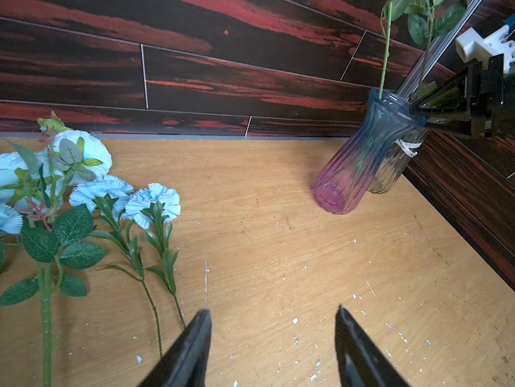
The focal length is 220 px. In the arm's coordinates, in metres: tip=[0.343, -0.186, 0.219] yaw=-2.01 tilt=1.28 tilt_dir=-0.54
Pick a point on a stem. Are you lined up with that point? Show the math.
Stem: pixel (141, 280)
Going straight down, the gripper lands at: (209, 386)
Error right in the image ≈ -0.102 m
Error up in the image ≈ 0.093 m
Image right, in the arm's axes = (cos(yaw), sin(yaw)) = (cos(-2.01), sin(-2.01)) = (-0.425, -0.905)
Image up, in the arm's axes = (-sin(yaw), cos(yaw)) = (0.905, -0.425)
Move = error right × image right + error up × image up = -0.102 × (-0.425, -0.905) + 0.093 × (0.905, -0.425) = (0.128, 0.053) m
Goal = tip + move = (0.343, -0.186) + (0.128, 0.053) = (0.471, -0.133) m
Length of the move = √(0.128² + 0.053²) = 0.139 m
Lined up (within 0.02 m)? 0.139 ≥ 0.02, so no
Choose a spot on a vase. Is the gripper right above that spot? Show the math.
Vase: pixel (343, 180)
Going straight down, the gripper lands at: (209, 386)
Error right in the image ≈ 0.195 m
Error up in the image ≈ 0.290 m
Image right, in the arm's axes = (cos(yaw), sin(yaw)) = (cos(-2.01), sin(-2.01)) = (-0.425, -0.905)
Image up, in the arm's axes = (-sin(yaw), cos(yaw)) = (0.905, -0.425)
Move = error right × image right + error up × image up = 0.195 × (-0.425, -0.905) + 0.290 × (0.905, -0.425) = (0.180, -0.300) m
Goal = tip + move = (0.343, -0.186) + (0.180, -0.300) = (0.523, -0.486) m
Length of the move = √(0.180² + (-0.300)²) = 0.350 m
Lined up (within 0.02 m)? 0.350 ≥ 0.02, so no
